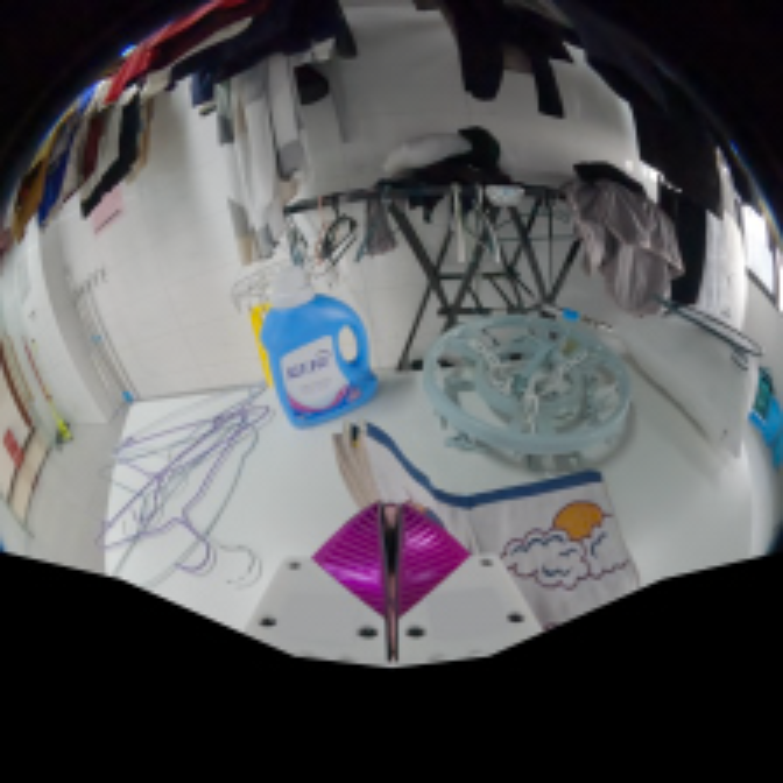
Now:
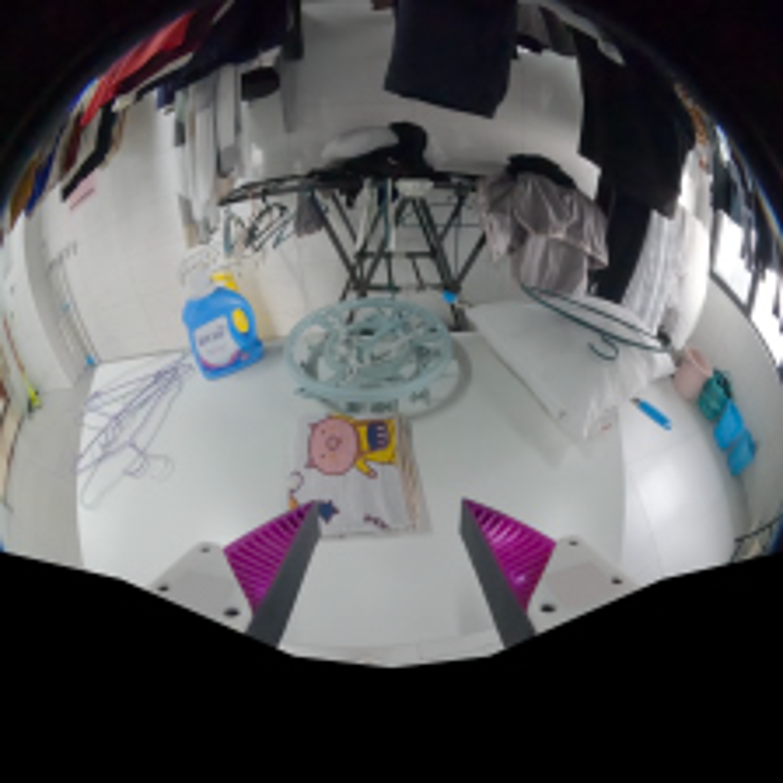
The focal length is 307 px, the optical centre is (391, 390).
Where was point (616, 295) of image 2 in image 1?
[690, 304]
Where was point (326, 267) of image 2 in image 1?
[397, 293]
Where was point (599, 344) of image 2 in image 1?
[735, 355]
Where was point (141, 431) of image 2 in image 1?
[199, 502]
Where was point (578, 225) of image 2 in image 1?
[657, 232]
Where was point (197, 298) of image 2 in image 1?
[286, 309]
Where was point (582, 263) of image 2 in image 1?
[663, 273]
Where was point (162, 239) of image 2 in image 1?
[206, 265]
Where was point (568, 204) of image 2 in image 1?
[646, 211]
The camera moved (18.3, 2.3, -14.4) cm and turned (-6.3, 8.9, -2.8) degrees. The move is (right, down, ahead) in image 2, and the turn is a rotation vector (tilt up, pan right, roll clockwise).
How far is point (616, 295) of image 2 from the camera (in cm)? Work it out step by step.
Same point in image 1: (690, 304)
Lens distortion: too large to triangulate
Depth by eye ≈ 109.0 cm
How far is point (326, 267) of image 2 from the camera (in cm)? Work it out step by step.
Same point in image 1: (397, 293)
Lens distortion: too large to triangulate
Depth by eye ≈ 161.3 cm
